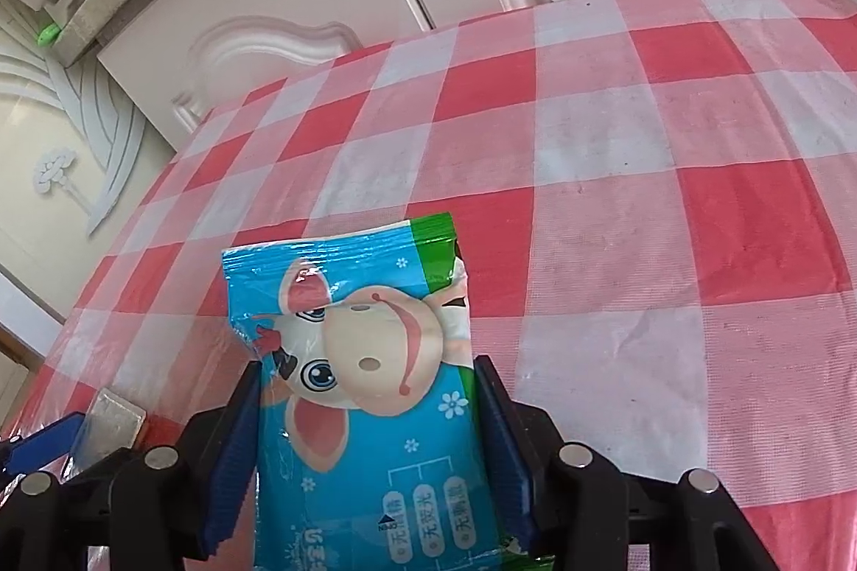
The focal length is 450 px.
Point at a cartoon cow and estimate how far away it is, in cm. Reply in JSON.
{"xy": [373, 351], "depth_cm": 11.2}
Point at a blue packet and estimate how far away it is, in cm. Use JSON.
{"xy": [377, 527], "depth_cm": 9.2}
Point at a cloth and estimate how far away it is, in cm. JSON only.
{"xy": [705, 197], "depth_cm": 11.7}
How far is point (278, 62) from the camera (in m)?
0.383
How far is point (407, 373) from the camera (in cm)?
10.9
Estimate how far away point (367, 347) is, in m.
0.112
